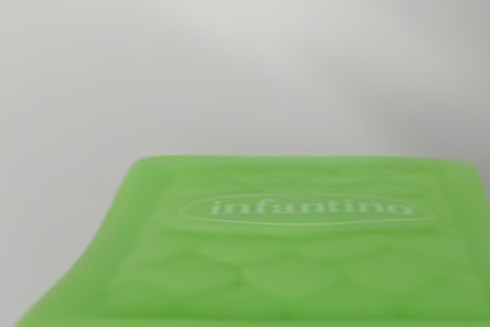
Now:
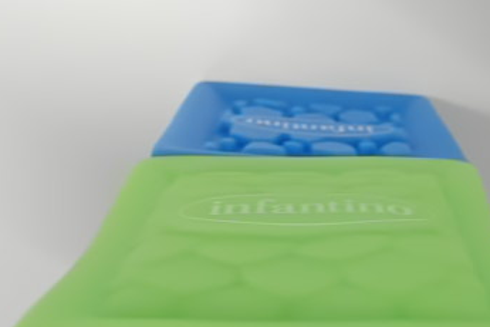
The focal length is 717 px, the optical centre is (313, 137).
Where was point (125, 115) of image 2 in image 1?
out of view
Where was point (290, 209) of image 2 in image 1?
moved
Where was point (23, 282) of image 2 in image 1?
out of view
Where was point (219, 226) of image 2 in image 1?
moved
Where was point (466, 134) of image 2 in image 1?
out of view
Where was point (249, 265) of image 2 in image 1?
moved
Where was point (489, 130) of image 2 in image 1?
out of view
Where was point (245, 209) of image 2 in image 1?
moved
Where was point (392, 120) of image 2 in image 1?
out of view
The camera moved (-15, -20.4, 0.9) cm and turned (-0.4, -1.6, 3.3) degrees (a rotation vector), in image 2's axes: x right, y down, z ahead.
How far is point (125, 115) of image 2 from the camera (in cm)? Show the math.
Same point in image 1: out of view, so can't triangulate
Estimated depth ≈ 16.7 cm
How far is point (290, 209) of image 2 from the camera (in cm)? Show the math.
Same point in image 1: it moved, so can't triangulate
Estimated depth ≈ 9.5 cm
